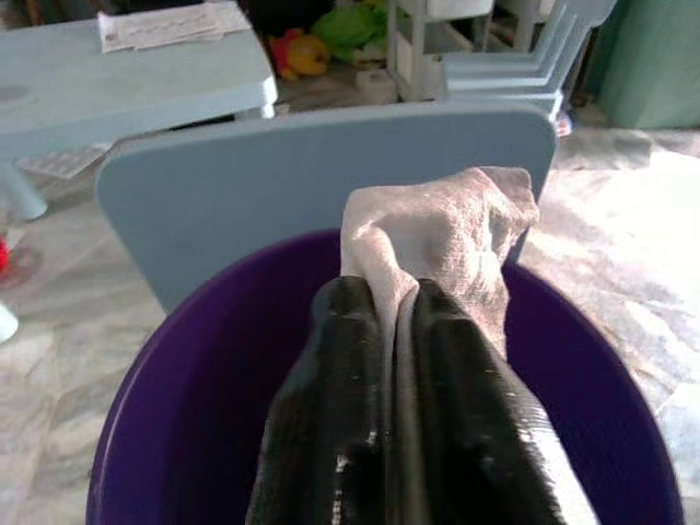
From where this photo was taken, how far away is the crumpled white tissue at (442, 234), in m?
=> It's 0.114 m away.
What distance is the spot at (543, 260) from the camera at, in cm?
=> Estimated at 107.4 cm.
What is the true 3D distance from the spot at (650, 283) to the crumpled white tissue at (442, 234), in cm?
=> 113.9 cm
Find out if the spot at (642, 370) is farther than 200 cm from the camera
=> no
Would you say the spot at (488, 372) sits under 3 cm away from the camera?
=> no
